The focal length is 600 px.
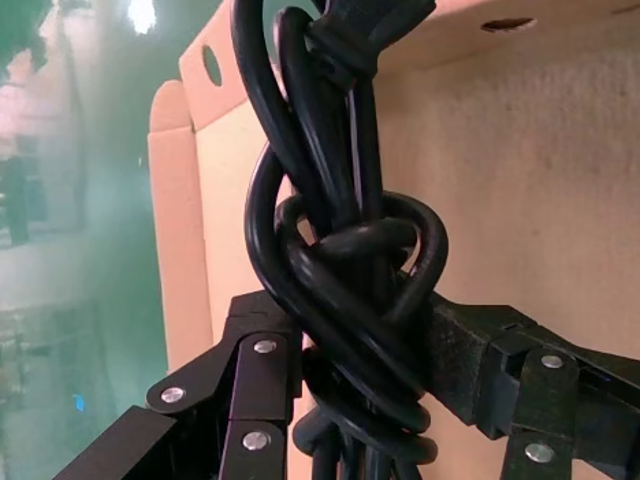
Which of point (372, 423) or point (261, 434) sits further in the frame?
point (372, 423)

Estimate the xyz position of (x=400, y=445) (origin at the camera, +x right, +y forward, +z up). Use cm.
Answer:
(1.9, 14.0, -4.9)

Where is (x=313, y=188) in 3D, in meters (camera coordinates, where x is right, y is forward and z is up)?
(-0.002, 0.141, 0.012)

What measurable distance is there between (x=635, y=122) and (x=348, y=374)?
147mm

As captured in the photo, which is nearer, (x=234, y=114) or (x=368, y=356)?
(x=368, y=356)

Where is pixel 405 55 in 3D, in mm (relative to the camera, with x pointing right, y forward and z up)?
(35, 250, 76)

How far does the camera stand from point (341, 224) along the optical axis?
5.59 inches

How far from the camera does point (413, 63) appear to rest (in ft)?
0.86

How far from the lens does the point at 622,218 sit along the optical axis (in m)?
0.22

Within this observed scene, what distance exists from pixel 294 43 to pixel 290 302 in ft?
0.19

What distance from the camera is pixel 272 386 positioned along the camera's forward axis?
110mm

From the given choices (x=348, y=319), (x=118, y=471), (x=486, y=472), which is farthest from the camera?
(x=486, y=472)

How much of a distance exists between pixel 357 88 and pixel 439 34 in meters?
0.10

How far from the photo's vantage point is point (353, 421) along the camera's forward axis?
0.14 m

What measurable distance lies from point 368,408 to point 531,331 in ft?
0.14

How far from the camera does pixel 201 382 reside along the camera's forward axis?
0.379 ft

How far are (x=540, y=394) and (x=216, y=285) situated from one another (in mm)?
324

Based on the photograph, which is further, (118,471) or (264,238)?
(264,238)

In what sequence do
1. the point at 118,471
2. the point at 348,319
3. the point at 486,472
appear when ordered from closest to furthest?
the point at 118,471, the point at 348,319, the point at 486,472

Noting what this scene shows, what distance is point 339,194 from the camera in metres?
0.14

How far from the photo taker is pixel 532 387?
11.0 centimetres

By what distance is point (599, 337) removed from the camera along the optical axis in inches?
8.98

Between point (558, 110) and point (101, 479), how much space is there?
0.21 meters
